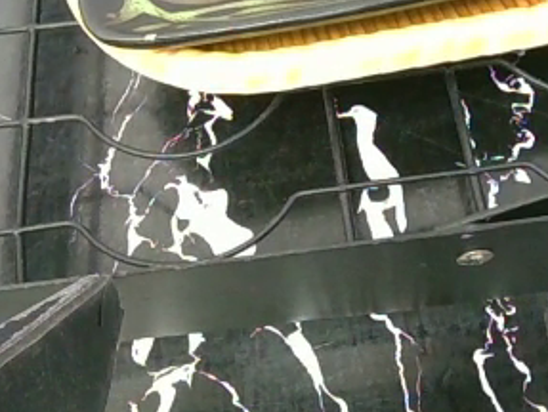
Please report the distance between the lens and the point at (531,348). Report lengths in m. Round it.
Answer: 0.19 meters.
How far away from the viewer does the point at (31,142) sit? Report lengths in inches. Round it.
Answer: 10 inches.
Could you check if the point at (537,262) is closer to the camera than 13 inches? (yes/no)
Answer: Yes.
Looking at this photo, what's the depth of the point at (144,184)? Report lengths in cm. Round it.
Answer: 24 centimeters.
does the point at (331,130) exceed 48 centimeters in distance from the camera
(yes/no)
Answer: No.
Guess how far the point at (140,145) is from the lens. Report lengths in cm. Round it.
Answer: 25 centimeters.
